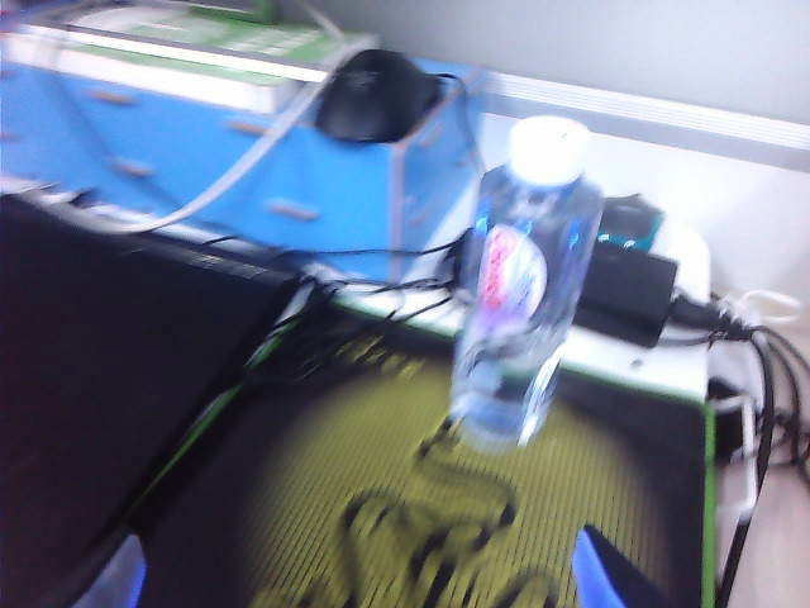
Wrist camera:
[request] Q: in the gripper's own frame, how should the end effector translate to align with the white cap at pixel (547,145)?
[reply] right: 62 millimeters and up: 11 millimeters
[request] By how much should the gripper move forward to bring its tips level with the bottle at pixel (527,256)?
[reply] 165 millimeters
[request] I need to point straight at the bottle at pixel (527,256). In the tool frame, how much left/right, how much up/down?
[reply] right: 56 millimeters and down: 33 millimeters
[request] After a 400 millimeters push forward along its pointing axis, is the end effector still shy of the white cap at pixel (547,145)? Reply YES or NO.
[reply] NO
